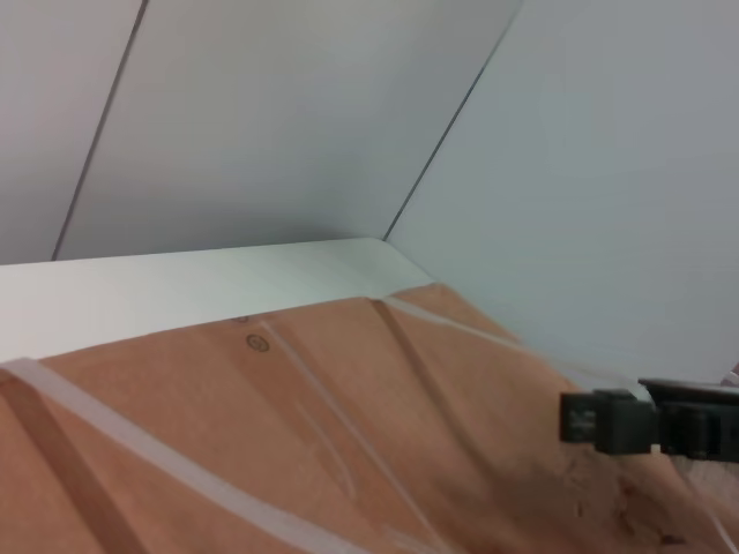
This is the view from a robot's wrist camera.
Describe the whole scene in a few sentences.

A brown, paper-like sheet with strips of clear or whitish tape lies over a white surface. Behind it are plain grey panels separated by thin dark seams. A blurry black device reaches in from the right edge.

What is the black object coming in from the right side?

Probably part of the gripper

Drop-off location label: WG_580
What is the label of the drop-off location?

WG_580

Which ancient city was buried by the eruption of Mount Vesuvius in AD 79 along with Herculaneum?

Pompeii was buried by the eruption along with Herculaneum.

which one closer to camera, the surface at <492, 181> or the table located at <174, 290>?

the table located at <174, 290>

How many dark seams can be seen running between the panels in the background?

Two

